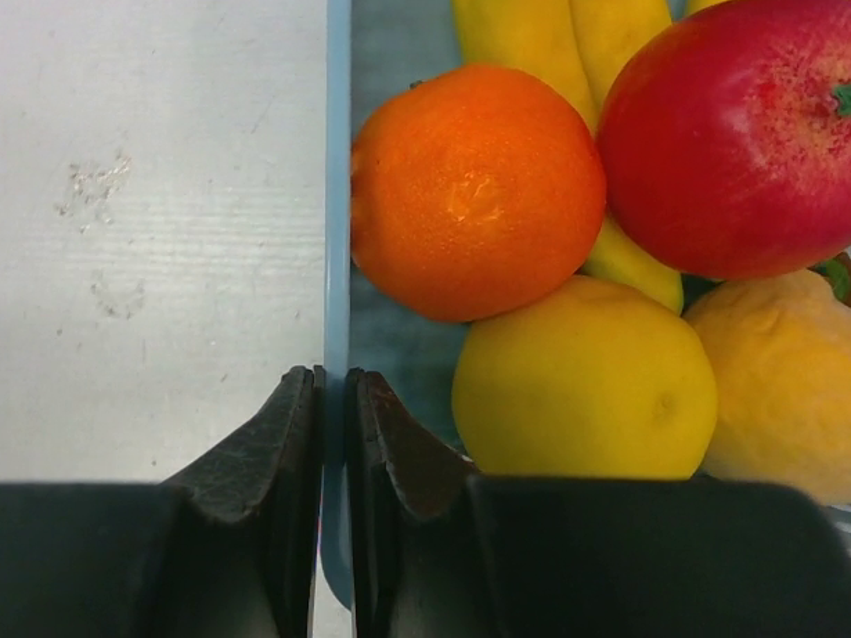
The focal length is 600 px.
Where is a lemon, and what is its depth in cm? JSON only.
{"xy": [584, 382], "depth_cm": 15.2}
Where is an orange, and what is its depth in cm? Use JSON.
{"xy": [478, 181], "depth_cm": 14.5}
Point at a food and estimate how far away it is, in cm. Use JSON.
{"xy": [767, 129], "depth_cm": 13.3}
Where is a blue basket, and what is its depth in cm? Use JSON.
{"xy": [396, 49], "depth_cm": 22.9}
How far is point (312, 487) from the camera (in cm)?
12.0
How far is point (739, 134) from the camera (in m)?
0.136
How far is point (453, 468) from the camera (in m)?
0.084
